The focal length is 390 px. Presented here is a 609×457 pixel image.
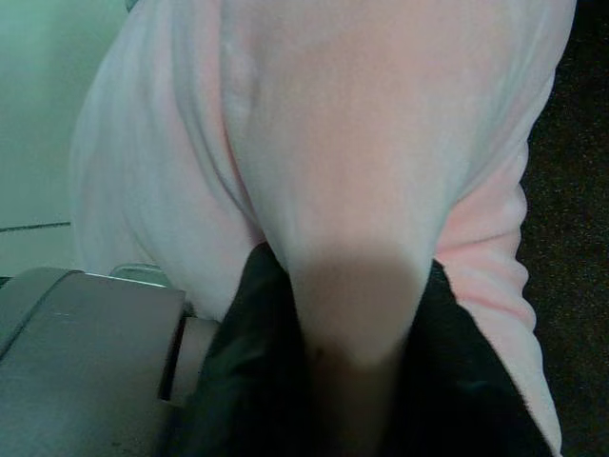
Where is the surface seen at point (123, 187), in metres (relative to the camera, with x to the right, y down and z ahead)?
(-0.068, -0.014, 0.145)

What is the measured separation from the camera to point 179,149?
0.354 feet

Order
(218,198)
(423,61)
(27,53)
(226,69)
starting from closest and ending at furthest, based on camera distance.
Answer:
(423,61), (226,69), (218,198), (27,53)

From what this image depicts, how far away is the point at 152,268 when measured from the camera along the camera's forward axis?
5.32 inches

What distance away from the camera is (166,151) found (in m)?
0.113

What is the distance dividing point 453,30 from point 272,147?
3.5 cm

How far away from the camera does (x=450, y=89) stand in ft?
0.203

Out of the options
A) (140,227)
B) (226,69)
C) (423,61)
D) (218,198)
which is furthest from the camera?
(140,227)

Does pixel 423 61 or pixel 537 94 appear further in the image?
pixel 537 94

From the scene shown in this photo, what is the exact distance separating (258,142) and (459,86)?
35 mm

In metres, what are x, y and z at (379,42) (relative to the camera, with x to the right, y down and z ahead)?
(0.011, -0.028, 0.059)

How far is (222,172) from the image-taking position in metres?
0.095

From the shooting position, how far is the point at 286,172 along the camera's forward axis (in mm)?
61

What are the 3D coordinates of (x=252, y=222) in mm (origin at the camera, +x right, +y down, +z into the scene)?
(-13, -1, 92)

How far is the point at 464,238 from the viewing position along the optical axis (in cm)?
11.8

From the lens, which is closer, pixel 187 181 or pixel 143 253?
pixel 187 181

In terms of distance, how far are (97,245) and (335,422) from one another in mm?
174

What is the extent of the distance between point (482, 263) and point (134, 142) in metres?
0.122

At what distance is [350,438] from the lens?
61mm

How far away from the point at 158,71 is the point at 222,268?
63 millimetres

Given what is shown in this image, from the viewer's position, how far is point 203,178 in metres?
0.101

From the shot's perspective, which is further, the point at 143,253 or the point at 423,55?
the point at 143,253

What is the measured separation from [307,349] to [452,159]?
0.125 ft
